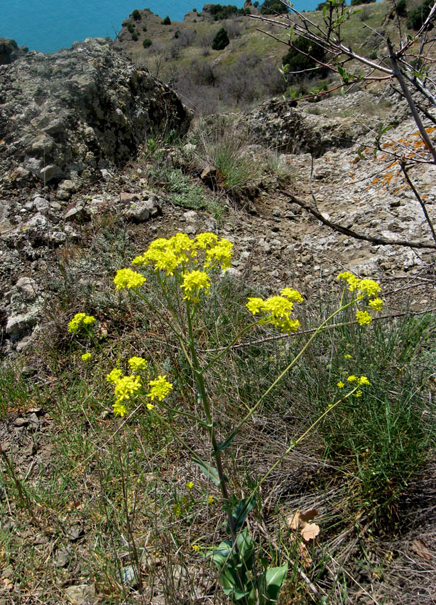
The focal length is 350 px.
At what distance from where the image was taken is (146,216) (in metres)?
3.79

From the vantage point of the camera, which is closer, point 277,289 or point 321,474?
point 321,474

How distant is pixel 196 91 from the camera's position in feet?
43.8

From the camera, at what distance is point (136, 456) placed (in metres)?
2.06

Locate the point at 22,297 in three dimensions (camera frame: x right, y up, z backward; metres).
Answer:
(-1.62, 0.04, -2.93)

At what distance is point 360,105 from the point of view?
24.3 feet

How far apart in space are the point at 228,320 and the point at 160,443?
999mm

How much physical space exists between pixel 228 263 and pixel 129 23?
45.5m

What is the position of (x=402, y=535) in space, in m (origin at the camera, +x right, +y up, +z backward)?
(0.87, -1.09, -1.66)

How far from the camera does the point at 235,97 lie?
15.3 metres

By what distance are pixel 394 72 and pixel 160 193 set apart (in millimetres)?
2949

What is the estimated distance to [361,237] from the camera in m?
1.83

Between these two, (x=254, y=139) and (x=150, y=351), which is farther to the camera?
(x=254, y=139)

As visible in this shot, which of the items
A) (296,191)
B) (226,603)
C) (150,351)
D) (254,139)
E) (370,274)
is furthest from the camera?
(254,139)

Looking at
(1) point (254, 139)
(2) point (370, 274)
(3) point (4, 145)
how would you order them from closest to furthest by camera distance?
1. (2) point (370, 274)
2. (3) point (4, 145)
3. (1) point (254, 139)

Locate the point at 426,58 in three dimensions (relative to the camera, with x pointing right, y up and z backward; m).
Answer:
(0.95, 1.11, -1.61)

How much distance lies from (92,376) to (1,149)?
2.80 m

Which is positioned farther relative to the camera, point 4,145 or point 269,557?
point 4,145

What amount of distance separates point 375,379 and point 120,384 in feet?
4.82

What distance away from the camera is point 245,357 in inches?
96.8

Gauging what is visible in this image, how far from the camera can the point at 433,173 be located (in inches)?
154

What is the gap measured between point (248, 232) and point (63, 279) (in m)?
2.05

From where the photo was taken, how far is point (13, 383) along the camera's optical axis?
2.46 m
